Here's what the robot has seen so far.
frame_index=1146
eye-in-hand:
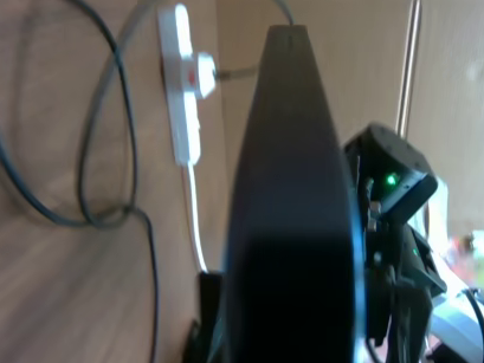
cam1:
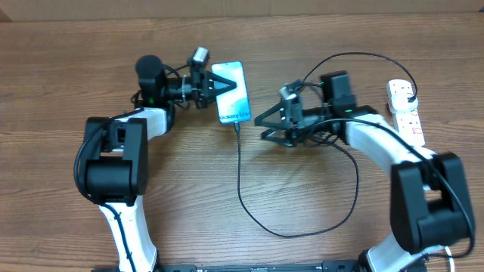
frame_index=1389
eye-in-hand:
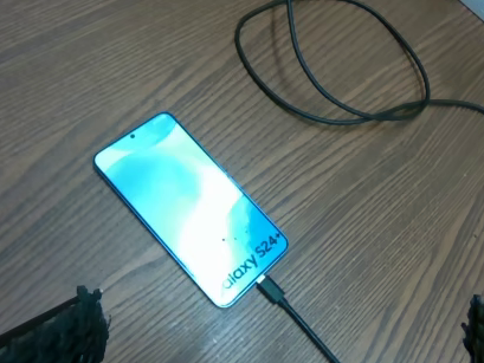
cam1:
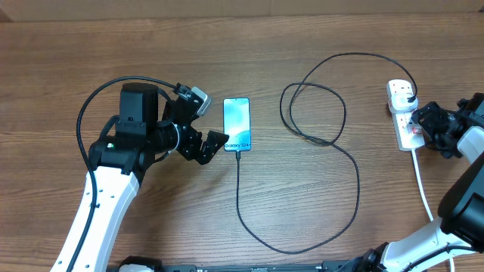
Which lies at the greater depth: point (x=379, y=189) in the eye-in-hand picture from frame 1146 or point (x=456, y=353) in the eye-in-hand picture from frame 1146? Point (x=456, y=353) in the eye-in-hand picture from frame 1146 sits farther back.
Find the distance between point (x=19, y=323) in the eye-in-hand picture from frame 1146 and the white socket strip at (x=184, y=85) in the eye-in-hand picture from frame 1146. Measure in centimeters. I'd say 33.3 cm.
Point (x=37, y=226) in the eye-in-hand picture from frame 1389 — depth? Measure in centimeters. About 30.0 cm from the camera.
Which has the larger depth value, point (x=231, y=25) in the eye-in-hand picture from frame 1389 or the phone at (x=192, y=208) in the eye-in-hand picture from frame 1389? Probably point (x=231, y=25) in the eye-in-hand picture from frame 1389.
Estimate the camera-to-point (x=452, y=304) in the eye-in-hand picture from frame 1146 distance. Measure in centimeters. Somewhere near 34.3 cm.
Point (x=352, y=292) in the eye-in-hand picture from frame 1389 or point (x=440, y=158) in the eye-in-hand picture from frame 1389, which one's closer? Point (x=352, y=292) in the eye-in-hand picture from frame 1389 is nearer.
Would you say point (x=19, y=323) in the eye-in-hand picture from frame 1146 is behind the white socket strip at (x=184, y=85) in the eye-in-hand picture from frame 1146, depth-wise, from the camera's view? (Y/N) N
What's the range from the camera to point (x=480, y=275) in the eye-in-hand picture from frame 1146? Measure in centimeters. The depth is 105.9 cm.
